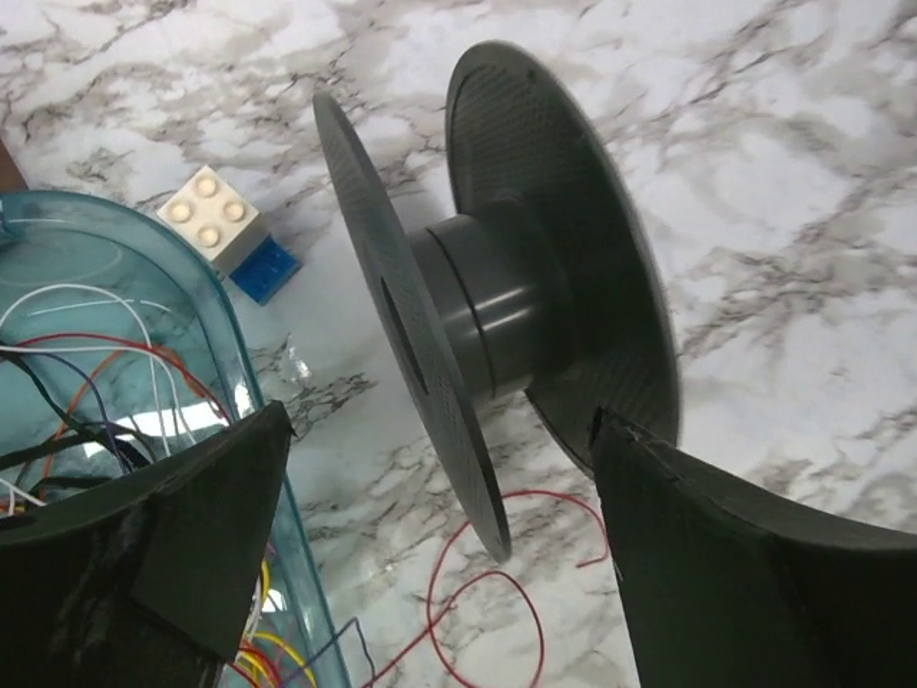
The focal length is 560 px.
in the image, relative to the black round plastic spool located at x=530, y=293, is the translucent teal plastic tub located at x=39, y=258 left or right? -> Left.
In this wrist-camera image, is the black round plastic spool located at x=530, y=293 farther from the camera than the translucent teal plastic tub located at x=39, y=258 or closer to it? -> Closer.
